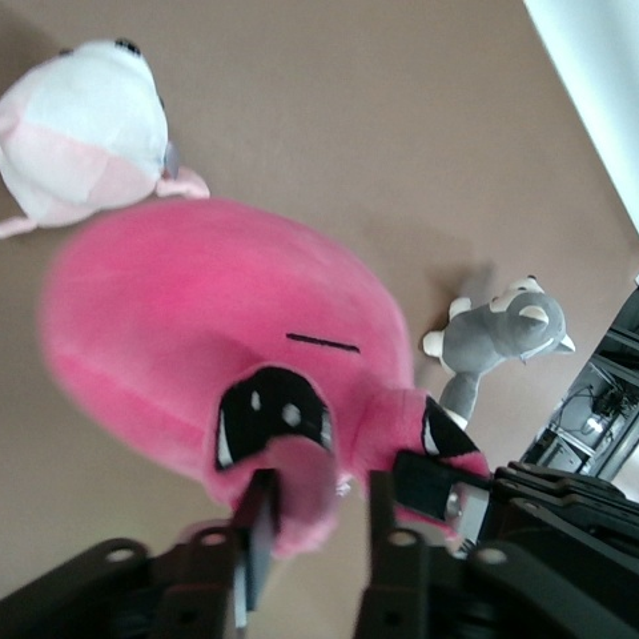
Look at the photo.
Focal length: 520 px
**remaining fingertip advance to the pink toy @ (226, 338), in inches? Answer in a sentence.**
The forward offset of the pink toy @ (226, 338) from the gripper's fingertips along the tool axis is 2.5 inches.

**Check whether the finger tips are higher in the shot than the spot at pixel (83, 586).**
Yes.

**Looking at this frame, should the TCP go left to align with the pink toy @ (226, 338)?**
yes

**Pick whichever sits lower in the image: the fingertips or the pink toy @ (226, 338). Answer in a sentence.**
In the image, the fingertips appear lower than the pink toy @ (226, 338).

